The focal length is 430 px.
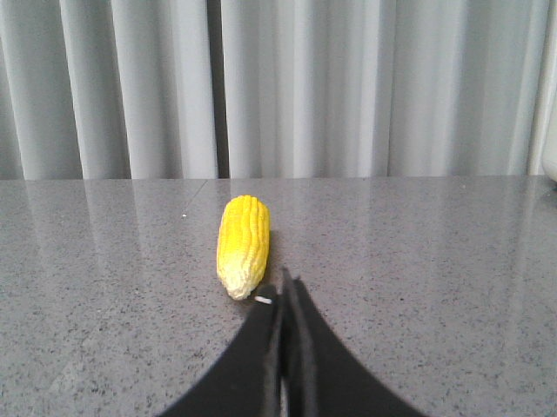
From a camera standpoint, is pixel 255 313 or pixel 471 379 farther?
pixel 471 379

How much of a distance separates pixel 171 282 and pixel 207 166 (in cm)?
40.1

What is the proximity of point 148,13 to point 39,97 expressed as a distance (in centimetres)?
23.6

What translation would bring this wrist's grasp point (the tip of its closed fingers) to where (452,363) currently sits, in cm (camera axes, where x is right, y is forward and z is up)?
(11.0, 15.9, -7.4)

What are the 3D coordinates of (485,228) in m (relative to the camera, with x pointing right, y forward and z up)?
(0.246, 0.507, -0.035)

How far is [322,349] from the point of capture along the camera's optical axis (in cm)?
8.0

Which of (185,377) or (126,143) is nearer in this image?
(185,377)

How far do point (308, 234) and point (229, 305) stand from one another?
17.4 centimetres

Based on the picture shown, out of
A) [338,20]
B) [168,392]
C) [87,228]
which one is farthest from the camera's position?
[338,20]

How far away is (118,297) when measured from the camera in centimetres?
36.3

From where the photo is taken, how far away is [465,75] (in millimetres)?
696

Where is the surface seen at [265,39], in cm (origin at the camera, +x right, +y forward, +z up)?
(-1.7, 71.5, 26.4)

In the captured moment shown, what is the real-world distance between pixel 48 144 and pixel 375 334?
2.252 feet

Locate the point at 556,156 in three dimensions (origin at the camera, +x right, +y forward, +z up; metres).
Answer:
(0.404, 0.622, 0.060)

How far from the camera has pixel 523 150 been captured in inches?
28.99

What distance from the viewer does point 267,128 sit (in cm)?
76.1

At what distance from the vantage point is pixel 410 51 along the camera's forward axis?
700 millimetres

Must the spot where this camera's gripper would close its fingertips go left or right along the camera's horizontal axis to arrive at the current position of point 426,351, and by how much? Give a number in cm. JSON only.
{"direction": "right", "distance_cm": 9.7}

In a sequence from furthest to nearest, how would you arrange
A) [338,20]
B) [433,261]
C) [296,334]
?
1. [338,20]
2. [433,261]
3. [296,334]

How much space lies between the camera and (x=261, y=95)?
2.439 ft

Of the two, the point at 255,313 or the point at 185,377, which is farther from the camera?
the point at 185,377

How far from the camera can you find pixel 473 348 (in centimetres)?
28.9

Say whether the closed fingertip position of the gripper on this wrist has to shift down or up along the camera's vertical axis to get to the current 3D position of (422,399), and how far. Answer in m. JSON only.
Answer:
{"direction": "down", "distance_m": 0.083}

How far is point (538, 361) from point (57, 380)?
0.30m

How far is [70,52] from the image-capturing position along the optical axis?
2.306ft

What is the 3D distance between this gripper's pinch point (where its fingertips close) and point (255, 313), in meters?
0.02

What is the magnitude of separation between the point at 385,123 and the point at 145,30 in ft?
1.41
